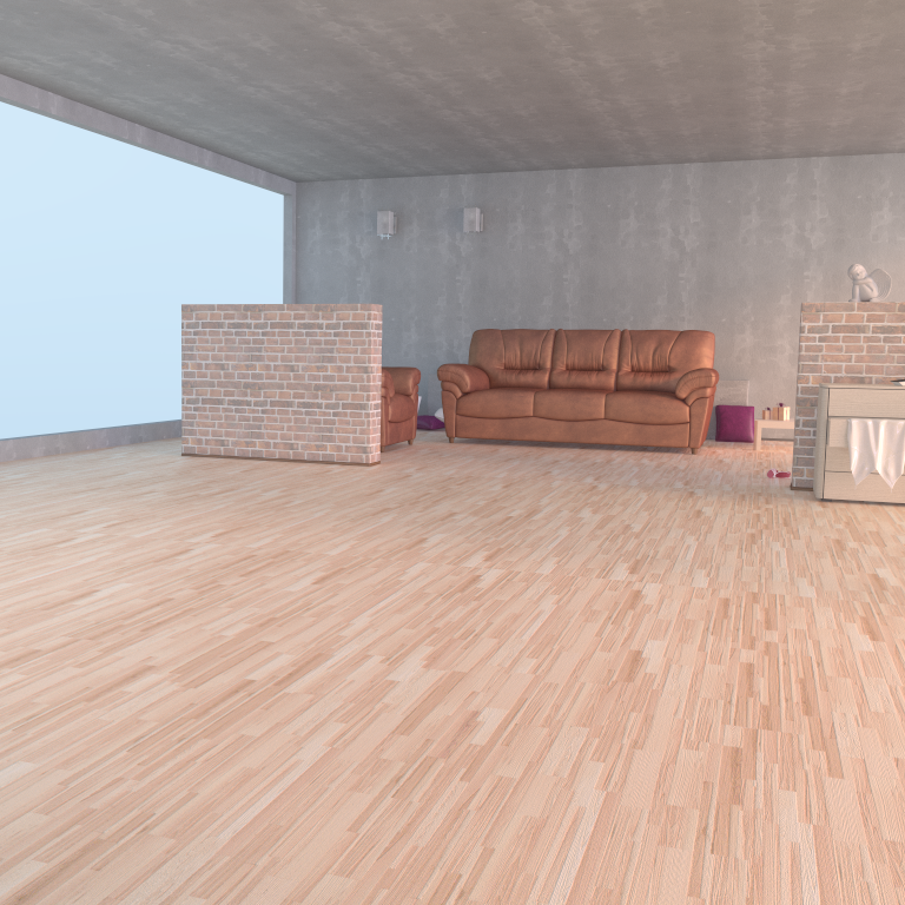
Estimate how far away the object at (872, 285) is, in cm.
578.8
